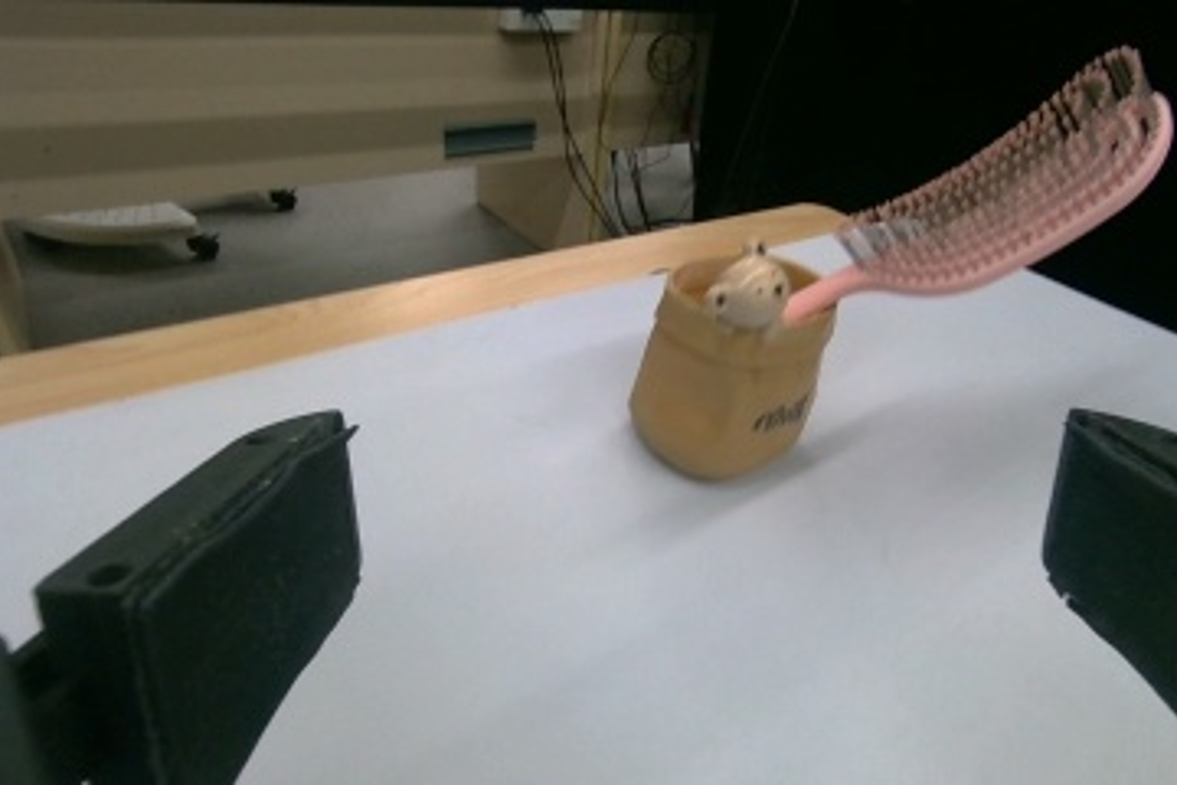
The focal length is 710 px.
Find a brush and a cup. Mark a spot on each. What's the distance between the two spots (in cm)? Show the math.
Brush: at (992, 217), depth ~ 27.6 cm
Cup: at (724, 397), depth ~ 28.8 cm
Difference across the image ~ 12.5 cm
Depth difference = 28.8 - 27.6 = 1.2 cm
Distance = sqrt(difference across the image**2 + depth difference**2) = sqrt(12.5**2 + 1.2**2) = 12.6 cm
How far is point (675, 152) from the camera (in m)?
1.97
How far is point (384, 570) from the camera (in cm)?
25.6
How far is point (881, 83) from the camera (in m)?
1.24
